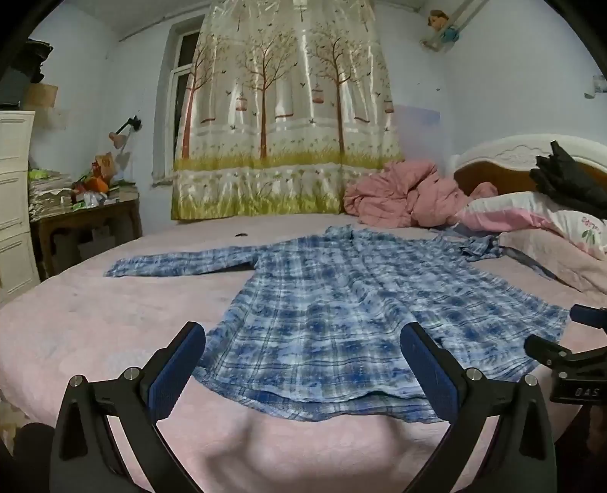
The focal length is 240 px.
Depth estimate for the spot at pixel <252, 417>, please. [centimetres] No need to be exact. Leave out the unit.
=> 17
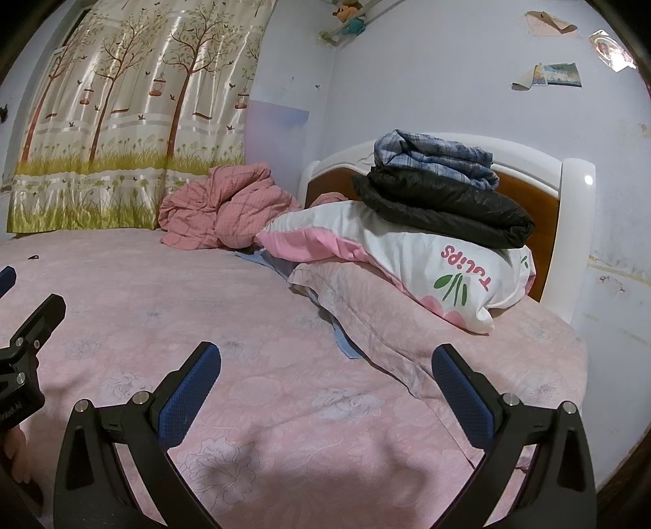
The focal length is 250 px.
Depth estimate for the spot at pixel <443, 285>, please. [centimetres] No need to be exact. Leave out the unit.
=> 29
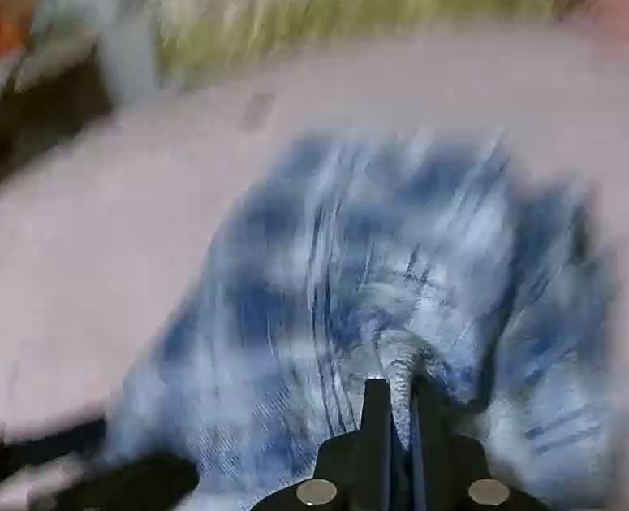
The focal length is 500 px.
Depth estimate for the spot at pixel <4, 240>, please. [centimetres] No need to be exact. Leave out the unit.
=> 69
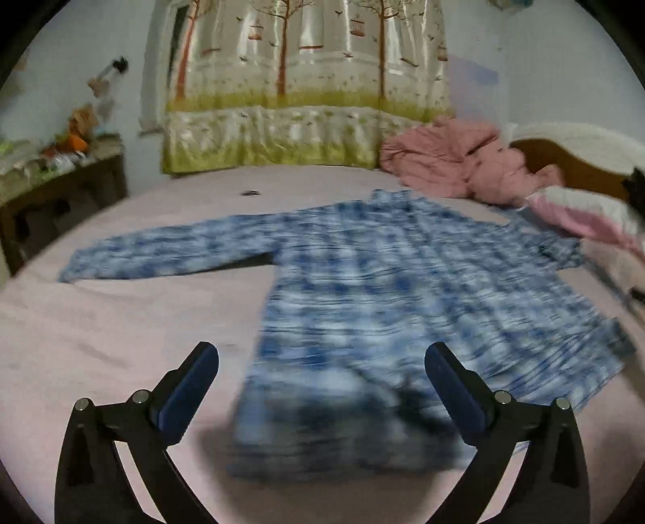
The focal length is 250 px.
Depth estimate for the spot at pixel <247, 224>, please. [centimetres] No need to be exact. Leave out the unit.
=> 47
